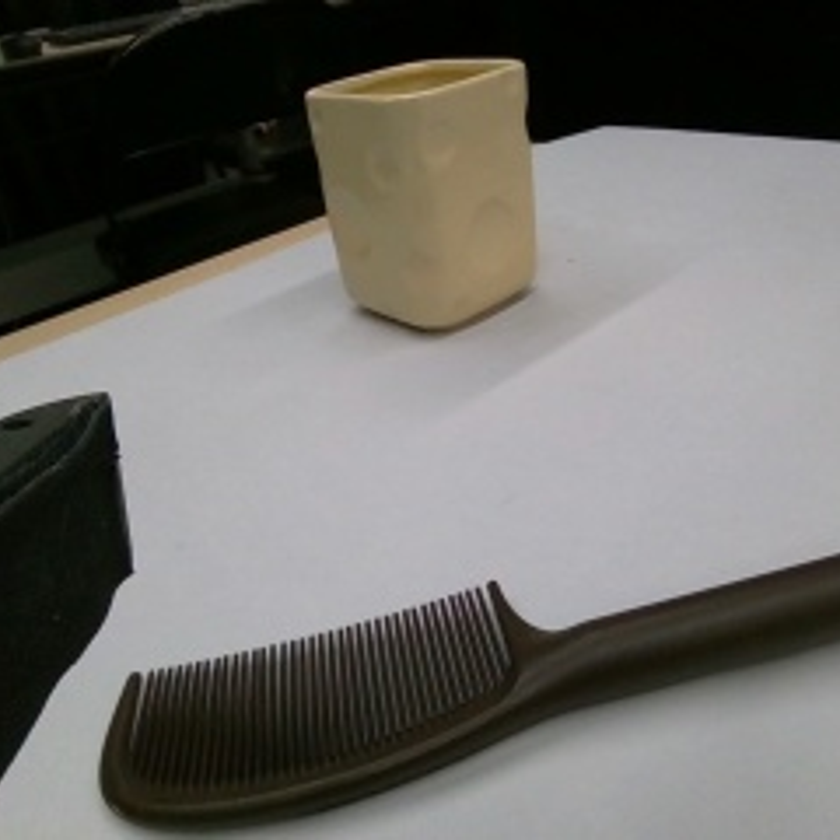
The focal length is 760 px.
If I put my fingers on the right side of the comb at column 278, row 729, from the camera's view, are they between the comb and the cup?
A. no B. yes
B.
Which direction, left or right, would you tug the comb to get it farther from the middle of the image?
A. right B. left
B.
